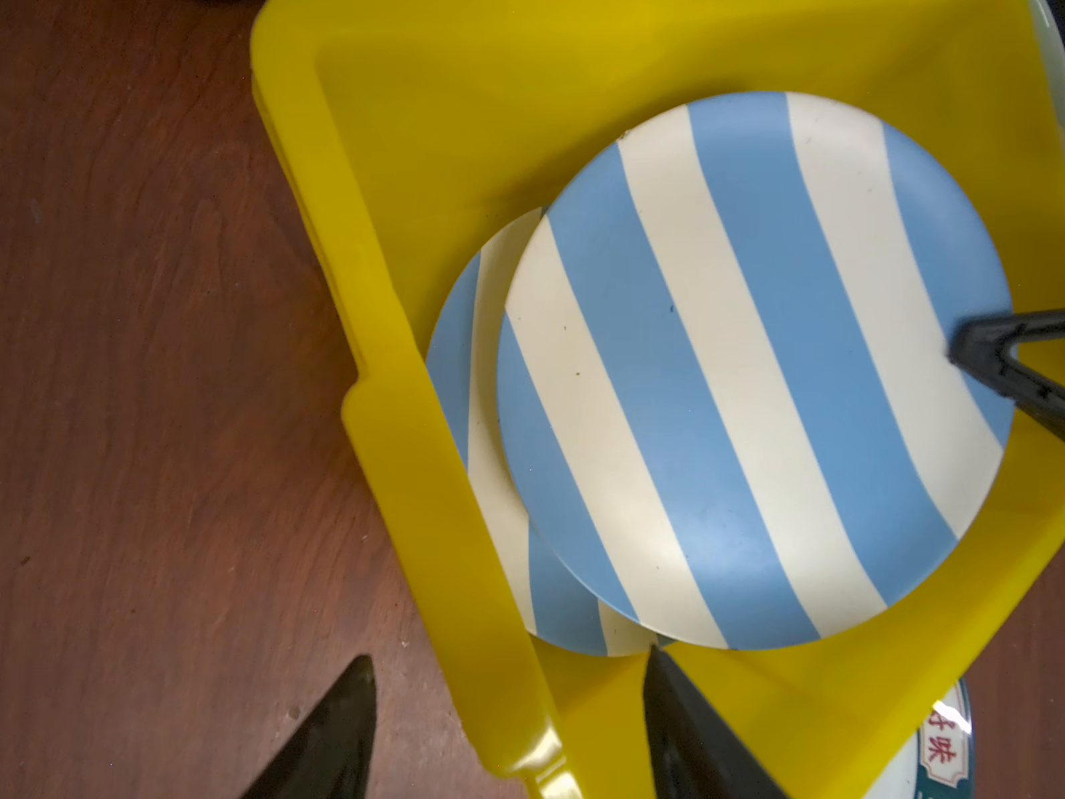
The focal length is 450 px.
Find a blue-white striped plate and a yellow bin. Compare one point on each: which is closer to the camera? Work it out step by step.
Blue-white striped plate: pixel (753, 441), depth: about 17.4 cm
Yellow bin: pixel (437, 109), depth: about 13.6 cm
Depths: 13.6 < 17.4
Closer: yellow bin
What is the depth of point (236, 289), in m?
0.174
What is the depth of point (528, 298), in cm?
16.6
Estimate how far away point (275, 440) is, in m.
0.175
